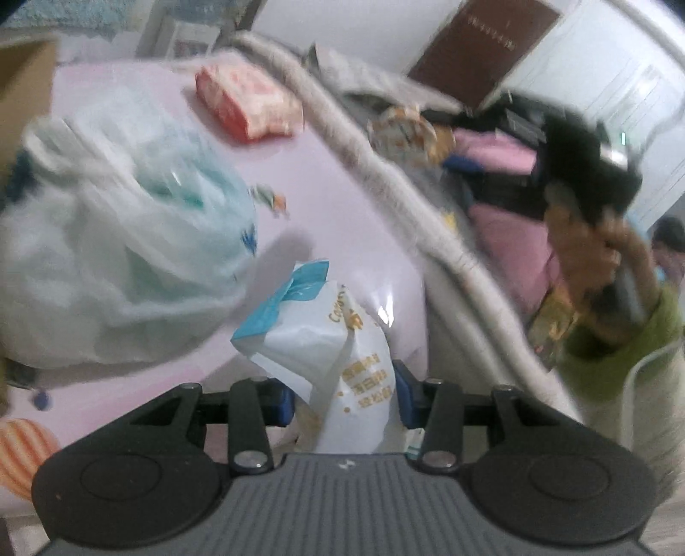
Question: What's the straight distance from the spot at pixel x=149, y=282 over to the pink worktop at x=350, y=222?
Answer: 273 mm

Question: Where in the image do you see a white pouch, and how far from the camera (in mm)?
Answer: x=342, y=355, 113 mm

